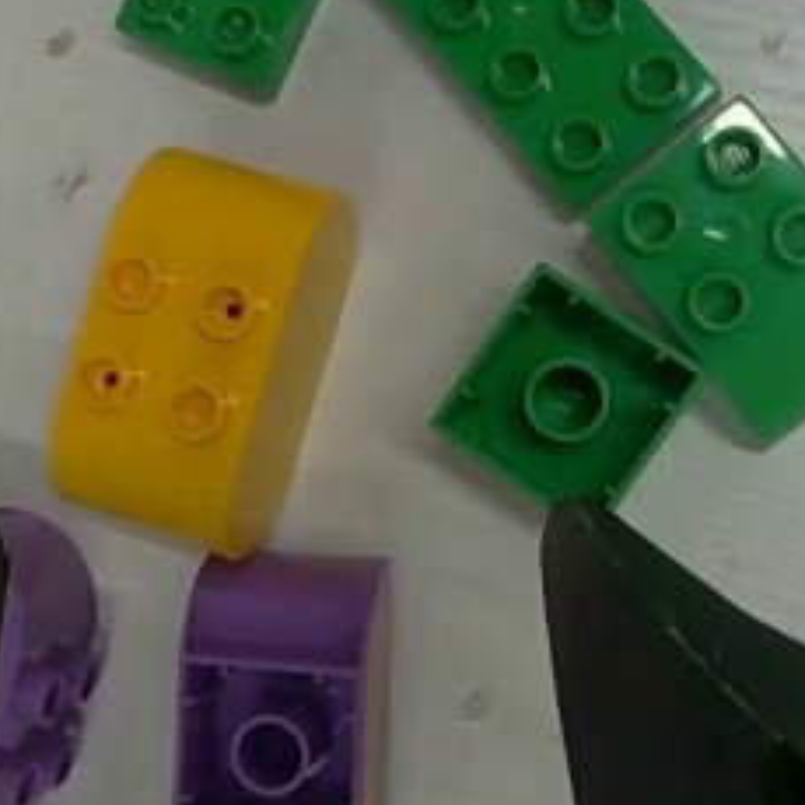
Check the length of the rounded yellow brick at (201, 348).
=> 59 mm.
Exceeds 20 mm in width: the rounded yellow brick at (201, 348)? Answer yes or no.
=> Yes.
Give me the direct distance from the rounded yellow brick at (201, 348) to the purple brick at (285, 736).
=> 66 mm.
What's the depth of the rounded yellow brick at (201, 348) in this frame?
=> 214 mm.
